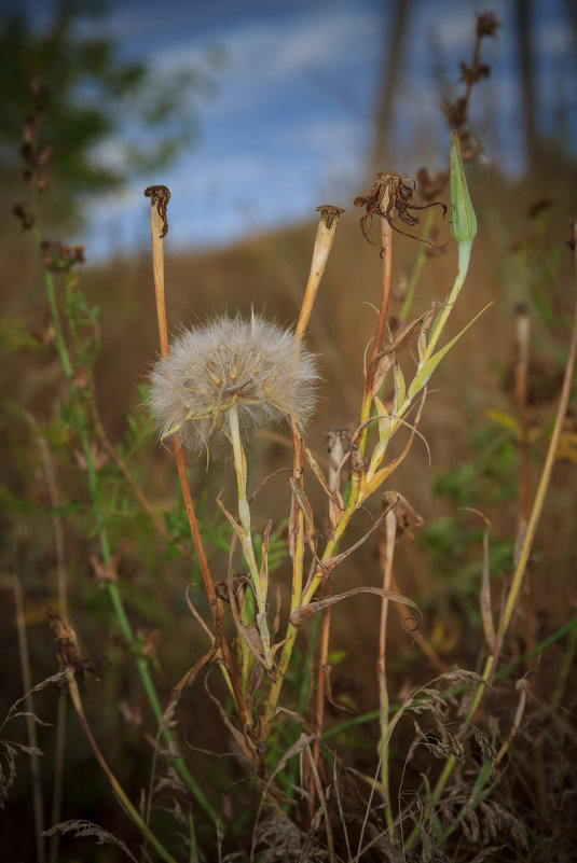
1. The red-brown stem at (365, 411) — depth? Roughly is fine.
0.38 meters.
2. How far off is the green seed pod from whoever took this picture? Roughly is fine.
0.38 meters.
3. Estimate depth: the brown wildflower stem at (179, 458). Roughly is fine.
0.40 meters.
